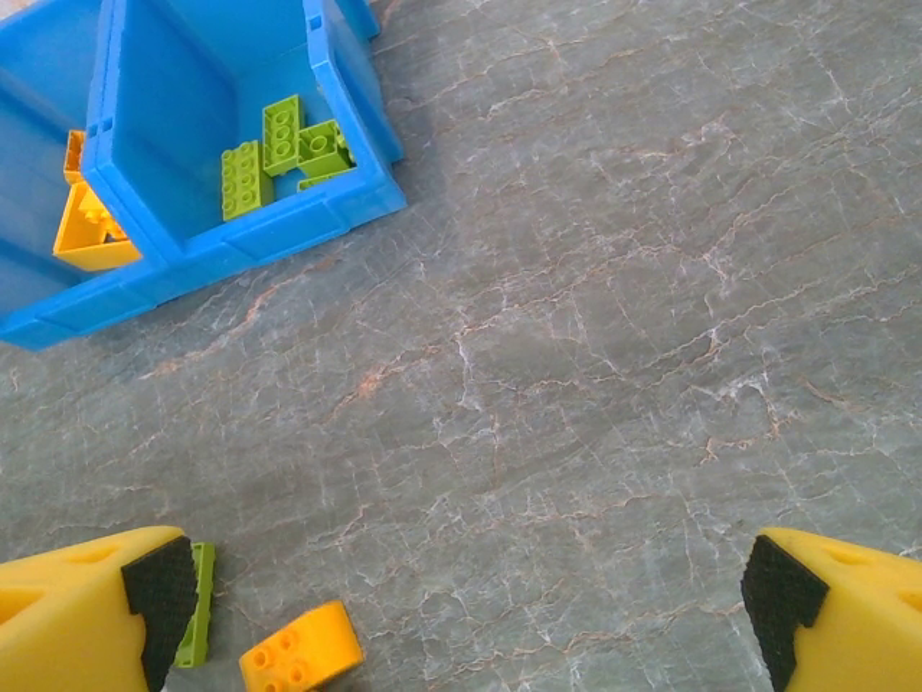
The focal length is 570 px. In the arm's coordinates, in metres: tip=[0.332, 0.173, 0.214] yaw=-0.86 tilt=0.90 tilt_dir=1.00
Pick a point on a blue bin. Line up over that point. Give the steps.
Blue bin: at (167, 80)
Spot straight below the gripper: (609, 569)
Offset right in the image: about -0.266 m
Offset up in the image: about 0.318 m
Image right, in the arm's axes = (cos(yaw), sin(yaw)) = (cos(-0.86), sin(-0.86)) = (0.652, -0.758)
Image up, in the arm's axes = (-sin(yaw), cos(yaw)) = (0.758, 0.652)
Move = offset right * image right + offset up * image up = -0.266 * (0.652, -0.758) + 0.318 * (0.758, 0.652) = (0.068, 0.409) m
Goal = tip + move = (0.332, 0.173) + (0.068, 0.409) = (0.400, 0.582) m
Distance to move = sqrt(0.068^2 + 0.409^2) = 0.415 m
Lined up before moving (within 0.02 m)? 0.415 >= 0.02, so no
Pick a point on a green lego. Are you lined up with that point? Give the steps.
Green lego: at (248, 191)
Spot straight below the gripper: (609, 569)
Offset right in the image: about -0.225 m
Offset up in the image: about 0.249 m
Image right, in the arm's axes = (cos(yaw), sin(yaw)) = (cos(-0.86), sin(-0.86)) = (0.652, -0.758)
Image up, in the arm's axes = (-sin(yaw), cos(yaw)) = (0.758, 0.652)
Move = offset right * image right + offset up * image up = -0.225 * (0.652, -0.758) + 0.249 * (0.758, 0.652) = (0.042, 0.333) m
Goal = tip + move = (0.332, 0.173) + (0.042, 0.333) = (0.374, 0.506) m
Distance to move = sqrt(0.042^2 + 0.333^2) = 0.336 m
Lined up (within 0.02 m)? 0.336 >= 0.02, so no
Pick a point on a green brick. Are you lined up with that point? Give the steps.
Green brick: at (283, 118)
Spot straight below the gripper: (609, 569)
Offset right in the image: about -0.215 m
Offset up in the image: about 0.322 m
Image right, in the arm's axes = (cos(yaw), sin(yaw)) = (cos(-0.86), sin(-0.86)) = (0.652, -0.758)
Image up, in the arm's axes = (-sin(yaw), cos(yaw)) = (0.758, 0.652)
Move = offset right * image right + offset up * image up = -0.215 * (0.652, -0.758) + 0.322 * (0.758, 0.652) = (0.104, 0.373) m
Goal = tip + move = (0.332, 0.173) + (0.104, 0.373) = (0.436, 0.546) m
Distance to move = sqrt(0.104^2 + 0.373^2) = 0.387 m
Lined up (within 0.02 m)? 0.387 >= 0.02, so no
